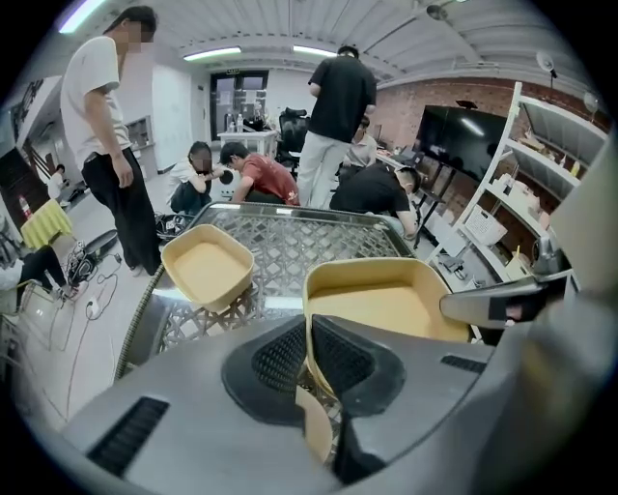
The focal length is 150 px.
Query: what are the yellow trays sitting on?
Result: a table with a patterned top
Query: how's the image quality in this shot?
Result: it's a bit soft and strongly fisheye-distorted, with dark corners and blurring on the right edge.
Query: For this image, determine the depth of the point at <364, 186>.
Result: Around 0.924 m.
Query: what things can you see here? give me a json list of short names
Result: ["gripper", "yellow trays", "table", "people", "white shelf", "tv screen", "brick wall", "ceiling lights", "cables", "office chair"]
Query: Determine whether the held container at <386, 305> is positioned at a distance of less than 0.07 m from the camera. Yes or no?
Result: no
